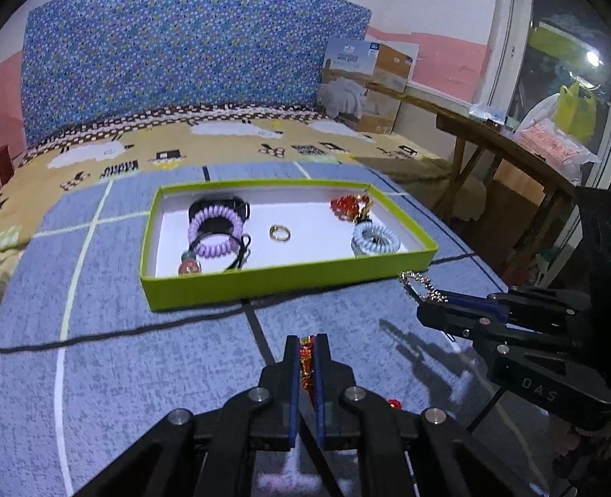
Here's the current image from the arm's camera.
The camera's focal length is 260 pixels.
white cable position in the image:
No white cable in this image
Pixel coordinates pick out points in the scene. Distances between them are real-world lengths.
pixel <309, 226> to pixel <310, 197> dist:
6 cm
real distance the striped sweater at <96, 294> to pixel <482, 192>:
No striped sweater in view
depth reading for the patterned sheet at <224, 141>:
75 cm
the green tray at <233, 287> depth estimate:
18 cm
